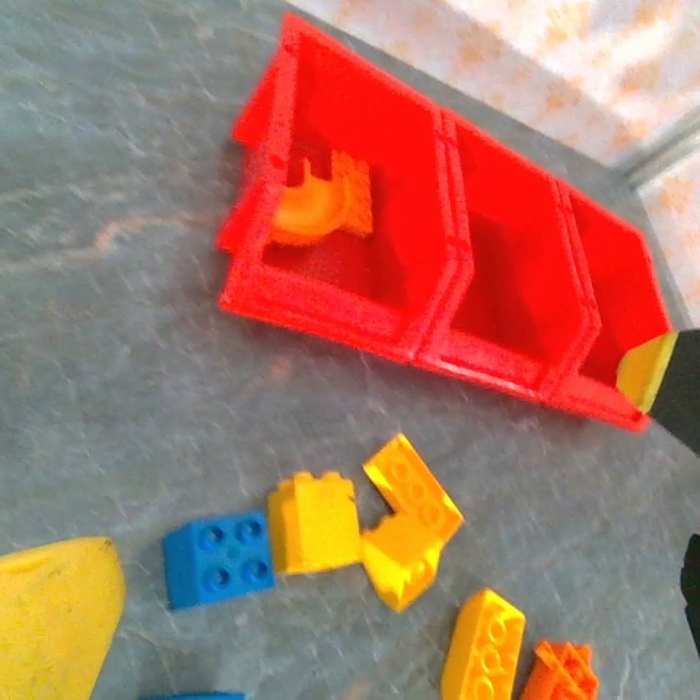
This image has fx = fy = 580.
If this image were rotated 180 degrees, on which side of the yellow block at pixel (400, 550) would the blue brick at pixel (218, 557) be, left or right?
Right
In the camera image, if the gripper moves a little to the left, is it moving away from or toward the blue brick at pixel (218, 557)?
Toward
